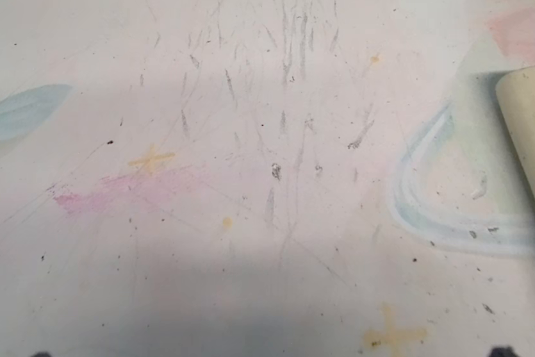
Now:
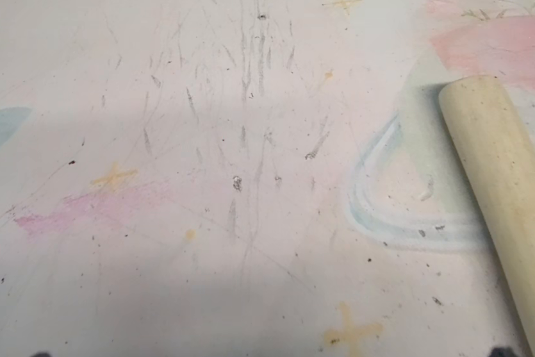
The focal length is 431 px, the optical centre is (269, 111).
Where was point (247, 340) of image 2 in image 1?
[284, 335]
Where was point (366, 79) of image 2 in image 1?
[415, 64]
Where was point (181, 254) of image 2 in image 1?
[218, 241]
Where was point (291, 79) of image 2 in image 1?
[334, 63]
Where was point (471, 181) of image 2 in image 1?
[529, 180]
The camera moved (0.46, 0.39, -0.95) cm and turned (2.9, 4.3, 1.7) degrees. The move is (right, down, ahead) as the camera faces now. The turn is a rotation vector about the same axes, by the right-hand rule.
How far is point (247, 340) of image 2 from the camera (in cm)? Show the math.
Same point in image 1: (284, 335)
Lens distortion: small, but non-square pixels can throw off triangulation
Estimated depth ~ 17.0 cm
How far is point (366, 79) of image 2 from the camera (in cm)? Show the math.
Same point in image 1: (415, 64)
Lens distortion: small
With the camera's turn undone = (415, 64) rotated by (-2.9, -4.3, -1.7) degrees = (378, 83)
Shift in x = 378 - 366 = 12 px
Pixels from centre = 378 - 269 = 109 px
Depth = (focal length * move right - pixels from centre * move ahead) / shift = (431 * 0.46 - 109 * (-0.95)) / 12 = (198.26 - (-103.55)) / 12 = 301.81 / 12 = 25.2 cm
